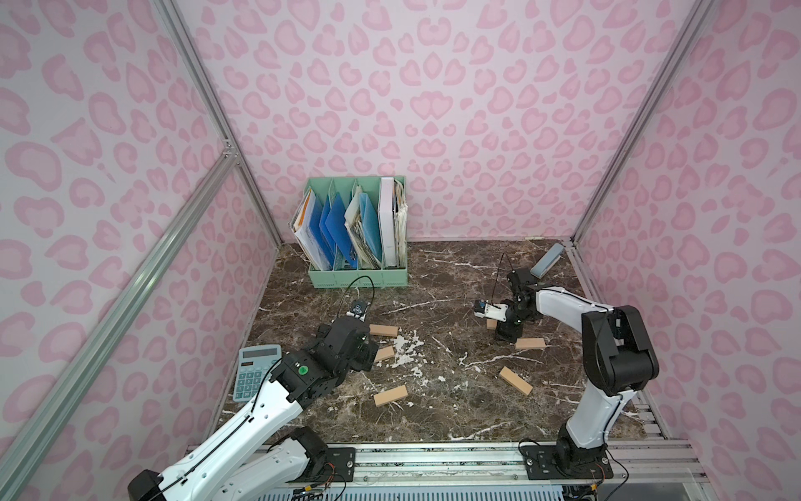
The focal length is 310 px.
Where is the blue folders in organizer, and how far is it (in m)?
(331, 231), 1.008 m
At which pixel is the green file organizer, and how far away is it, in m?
(348, 231), 0.972 m
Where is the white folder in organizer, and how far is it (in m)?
(387, 218), 0.961 m
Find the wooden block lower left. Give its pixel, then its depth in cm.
(399, 393), 85.8 cm
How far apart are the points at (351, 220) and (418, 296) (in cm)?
33.9
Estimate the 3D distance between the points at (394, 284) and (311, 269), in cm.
28.7
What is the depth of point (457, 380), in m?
0.88
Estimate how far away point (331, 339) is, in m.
0.55
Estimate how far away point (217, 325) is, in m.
0.91
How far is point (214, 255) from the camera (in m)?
0.90
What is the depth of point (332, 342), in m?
0.55
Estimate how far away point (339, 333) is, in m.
0.55
